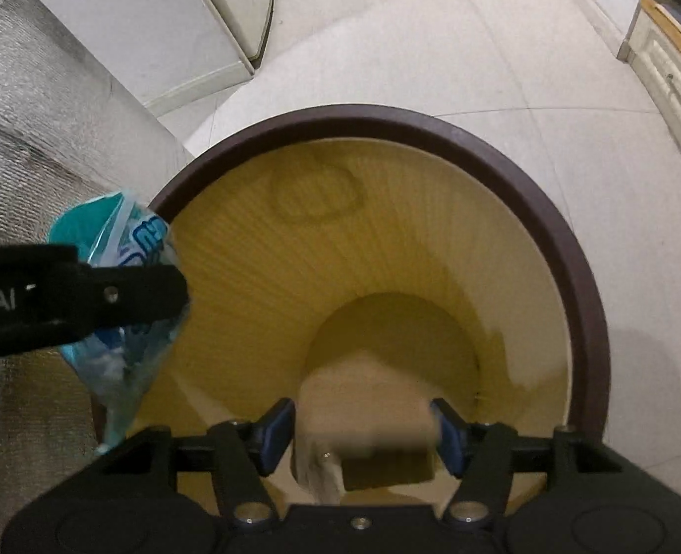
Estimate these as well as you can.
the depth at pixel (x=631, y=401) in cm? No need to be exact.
49 centimeters
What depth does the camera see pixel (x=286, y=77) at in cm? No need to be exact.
91 centimeters
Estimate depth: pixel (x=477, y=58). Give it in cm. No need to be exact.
78 centimeters
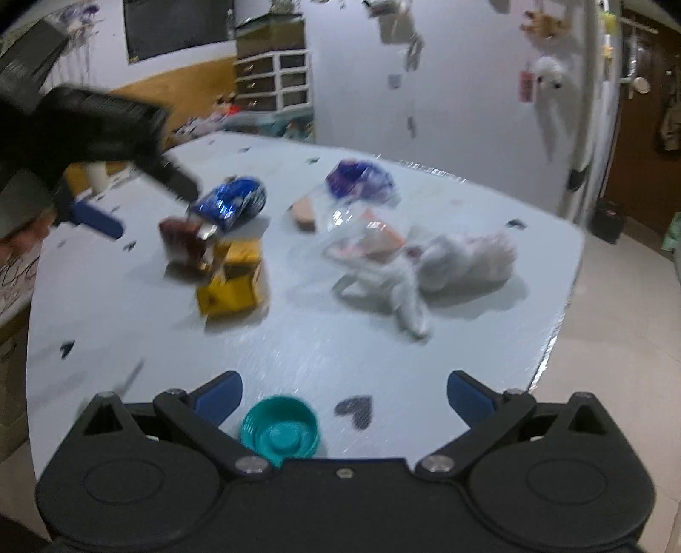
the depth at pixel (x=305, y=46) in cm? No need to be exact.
111 centimeters
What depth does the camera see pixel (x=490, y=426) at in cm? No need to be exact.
7 centimeters
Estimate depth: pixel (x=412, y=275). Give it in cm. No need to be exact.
26 centimeters
